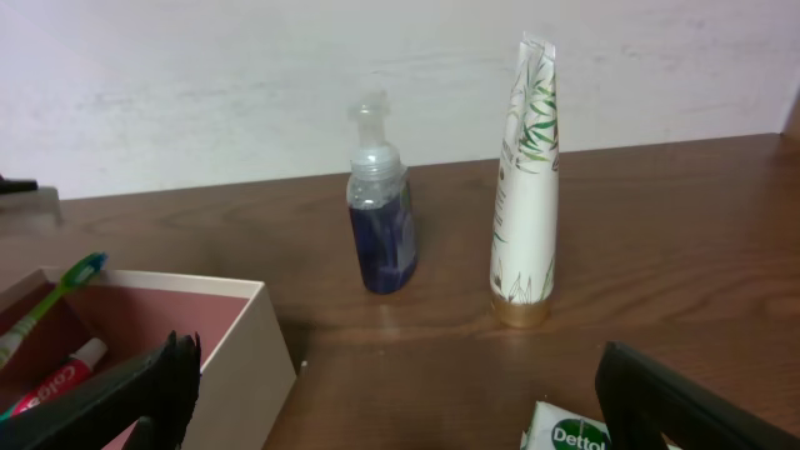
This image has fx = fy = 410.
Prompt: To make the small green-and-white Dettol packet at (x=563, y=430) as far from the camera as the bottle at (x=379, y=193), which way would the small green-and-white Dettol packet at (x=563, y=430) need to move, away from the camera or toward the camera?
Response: away from the camera

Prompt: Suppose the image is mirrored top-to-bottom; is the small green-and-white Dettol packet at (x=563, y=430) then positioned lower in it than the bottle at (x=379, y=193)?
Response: no

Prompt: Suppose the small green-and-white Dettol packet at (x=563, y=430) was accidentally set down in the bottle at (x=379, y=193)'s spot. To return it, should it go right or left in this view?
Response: right

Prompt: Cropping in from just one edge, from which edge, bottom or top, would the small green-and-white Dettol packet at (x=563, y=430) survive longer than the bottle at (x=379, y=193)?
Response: top

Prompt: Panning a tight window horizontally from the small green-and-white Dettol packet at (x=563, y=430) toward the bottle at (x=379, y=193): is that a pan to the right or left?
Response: left

